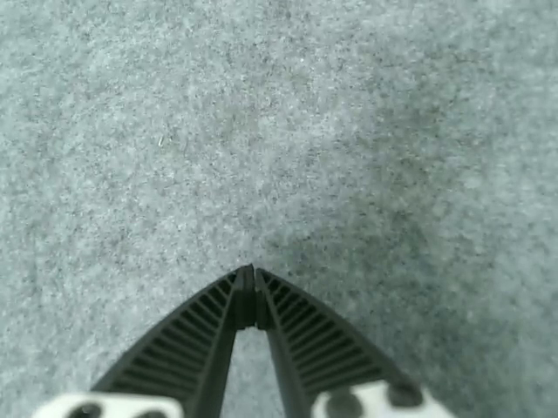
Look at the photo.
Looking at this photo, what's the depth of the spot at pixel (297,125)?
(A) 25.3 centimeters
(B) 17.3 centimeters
(B) 17.3 centimeters
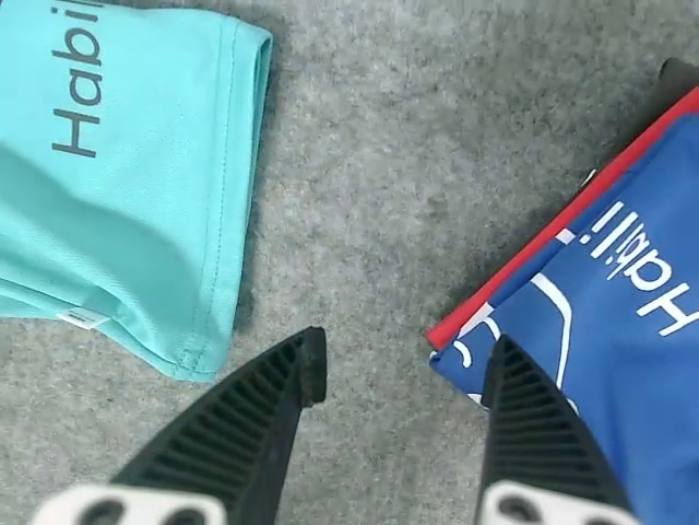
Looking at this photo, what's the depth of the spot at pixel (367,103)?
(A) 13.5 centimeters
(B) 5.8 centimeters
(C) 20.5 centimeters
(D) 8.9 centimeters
(C) 20.5 centimeters
